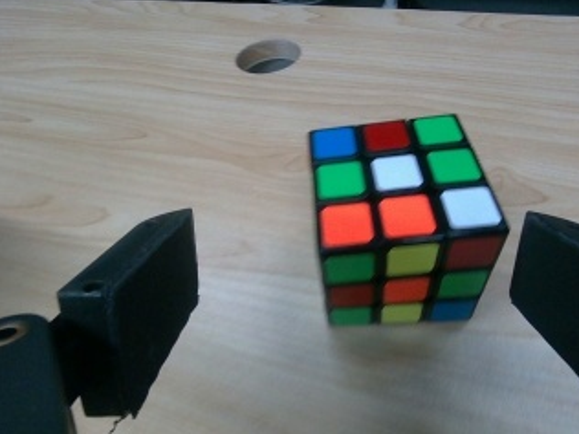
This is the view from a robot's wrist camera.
1. How about the scrambled puzzle cube, does it exceed 9 centimetres across? Answer yes or no.
No.
2. What is the distance between the camera and the scrambled puzzle cube in centimeters? Leave out the unit.
11.8
